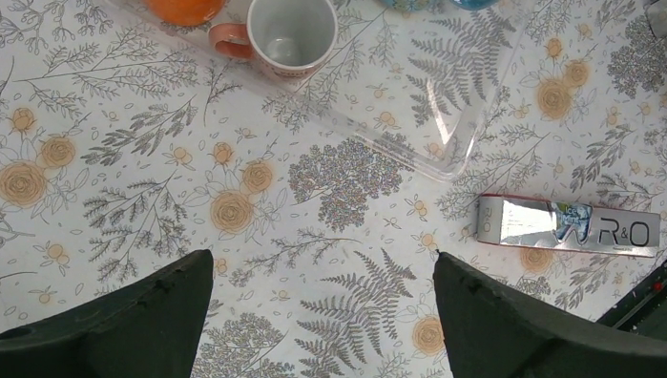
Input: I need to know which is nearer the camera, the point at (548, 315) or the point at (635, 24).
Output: point at (548, 315)
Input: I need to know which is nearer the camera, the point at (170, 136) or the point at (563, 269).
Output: point at (170, 136)
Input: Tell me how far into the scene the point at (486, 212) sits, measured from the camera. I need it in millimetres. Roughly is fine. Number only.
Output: 418
